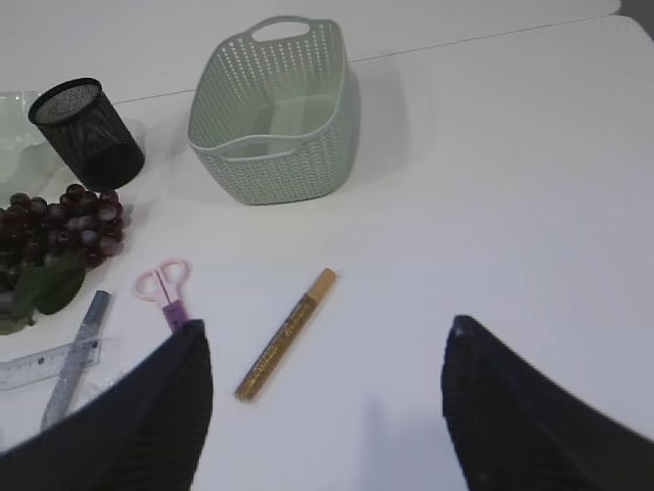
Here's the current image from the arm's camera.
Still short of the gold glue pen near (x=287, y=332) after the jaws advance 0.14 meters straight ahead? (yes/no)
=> yes
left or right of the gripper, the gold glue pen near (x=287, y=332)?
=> left
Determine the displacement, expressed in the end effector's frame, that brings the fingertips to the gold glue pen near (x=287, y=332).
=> left 0.026 meters / down 0.173 meters / forward 0.234 meters
